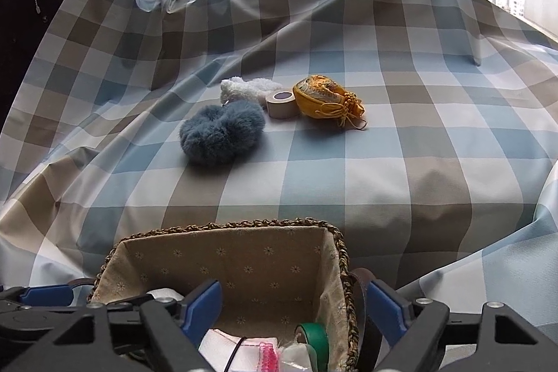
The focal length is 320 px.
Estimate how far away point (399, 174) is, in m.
0.310
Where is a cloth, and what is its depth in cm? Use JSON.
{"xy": [486, 177], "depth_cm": 29.1}
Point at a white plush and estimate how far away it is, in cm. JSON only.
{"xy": [233, 89], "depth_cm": 40.5}
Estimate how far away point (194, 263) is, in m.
0.307
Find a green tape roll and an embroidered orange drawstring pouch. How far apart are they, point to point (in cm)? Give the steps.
Green tape roll: pixel (313, 334), depth ≈ 24.8 cm
Embroidered orange drawstring pouch: pixel (320, 97), depth ≈ 35.8 cm
Offset across the image ≈ 23.0 cm
Depth offset = 35.8 − 24.8 = 11.0 cm
Straight-line distance = √(offset across the image² + depth offset²) = √(23.0² + 11.0²) = 25.5 cm
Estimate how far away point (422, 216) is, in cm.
28.4
